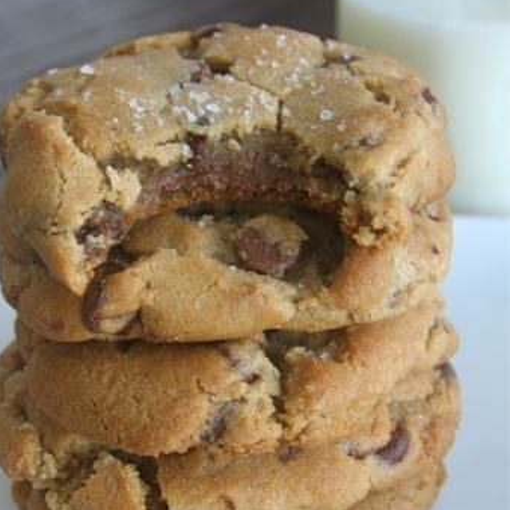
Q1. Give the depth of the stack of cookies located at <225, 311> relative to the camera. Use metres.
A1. Roughly 0.29 metres.

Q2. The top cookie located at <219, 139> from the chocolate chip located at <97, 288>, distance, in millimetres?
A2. Roughly 36 millimetres.

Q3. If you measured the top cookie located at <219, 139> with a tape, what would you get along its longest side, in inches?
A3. Roughly 3 inches.

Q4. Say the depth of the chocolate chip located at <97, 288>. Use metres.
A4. Roughly 0.30 metres.

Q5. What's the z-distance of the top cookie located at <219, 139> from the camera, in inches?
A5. Roughly 12 inches.

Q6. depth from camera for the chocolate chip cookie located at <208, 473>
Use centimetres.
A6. Roughly 31 centimetres.

